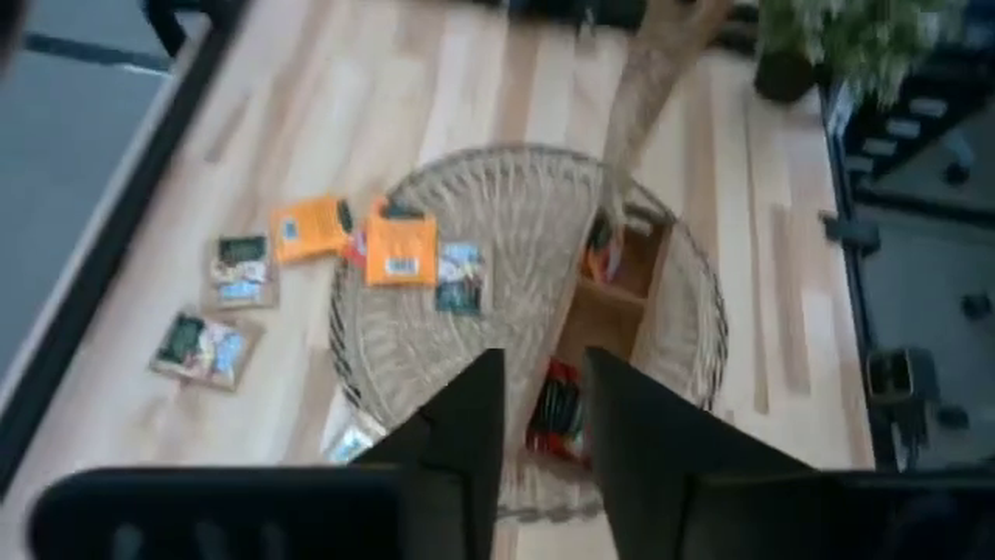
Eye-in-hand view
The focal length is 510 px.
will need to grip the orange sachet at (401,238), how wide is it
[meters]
0.066 m.
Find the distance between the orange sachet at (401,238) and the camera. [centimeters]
48.6 cm.
